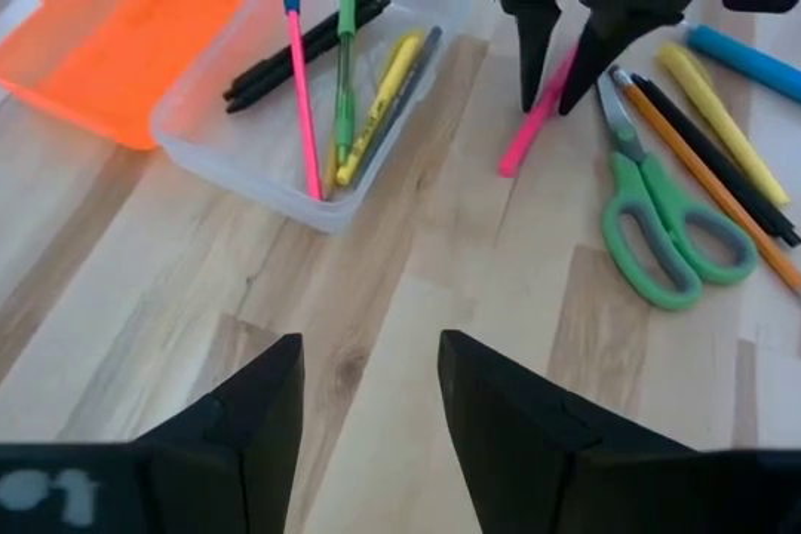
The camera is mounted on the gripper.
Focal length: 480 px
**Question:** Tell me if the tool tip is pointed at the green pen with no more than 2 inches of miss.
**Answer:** no

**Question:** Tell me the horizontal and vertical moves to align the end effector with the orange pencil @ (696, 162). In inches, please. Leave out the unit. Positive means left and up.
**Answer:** [-8.4, +0.7]

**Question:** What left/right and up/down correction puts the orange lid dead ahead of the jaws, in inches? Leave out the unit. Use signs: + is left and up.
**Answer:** [+7.2, +3.4]

